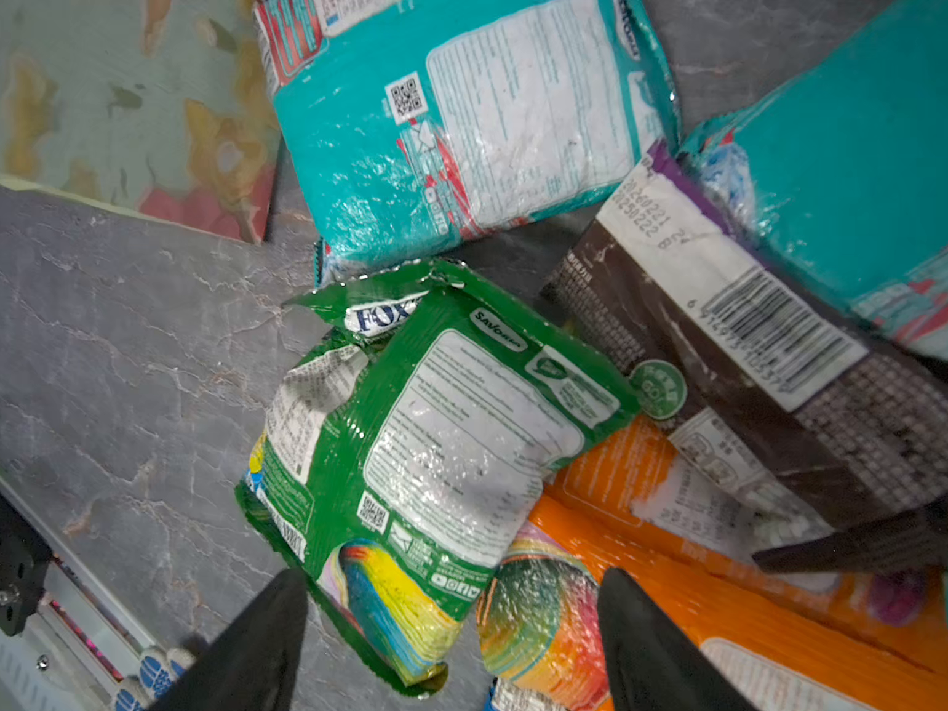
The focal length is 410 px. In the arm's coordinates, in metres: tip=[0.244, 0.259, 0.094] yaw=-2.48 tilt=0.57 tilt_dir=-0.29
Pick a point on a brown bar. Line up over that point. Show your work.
Brown bar: at (749, 371)
Spot straight below the gripper: (485, 529)
Error right in the image ≈ 0.069 m
Error up in the image ≈ 0.046 m
Image right, in the arm's axes = (cos(yaw), sin(yaw)) = (cos(-2.48), sin(-2.48)) = (-0.789, -0.614)
Image up, in the arm's axes = (-sin(yaw), cos(yaw)) = (0.614, -0.789)
Move = error right × image right + error up × image up = 0.069 × (-0.789, -0.614) + 0.046 × (0.614, -0.789) = (-0.026, -0.079) m
New position = tip + move = (0.244, 0.259) + (-0.026, -0.079) = (0.218, 0.180) m
Length of the move = √((-0.026)² + (-0.079)²) = 0.083 m
Lined up to begin with (within 0.02 m)? 0.083 ≥ 0.02, so no
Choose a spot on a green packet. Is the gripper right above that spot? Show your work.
Green packet: at (429, 448)
Spot straight below the gripper: (485, 529)
Error right in the image ≈ -0.016 m
Error up in the image ≈ 0.023 m
Image right, in the arm's axes = (cos(yaw), sin(yaw)) = (cos(-2.48), sin(-2.48)) = (-0.789, -0.614)
Image up, in the arm's axes = (-sin(yaw), cos(yaw)) = (0.614, -0.789)
Move = error right × image right + error up × image up = -0.016 × (-0.789, -0.614) + 0.023 × (0.614, -0.789) = (0.027, -0.008) m
New position = tip + move = (0.244, 0.259) + (0.027, -0.008) = (0.271, 0.251) m
Length of the move = √(0.027² + (-0.008)²) = 0.028 m
Lined up (within 0.02 m)? 0.028 ≥ 0.02, so no
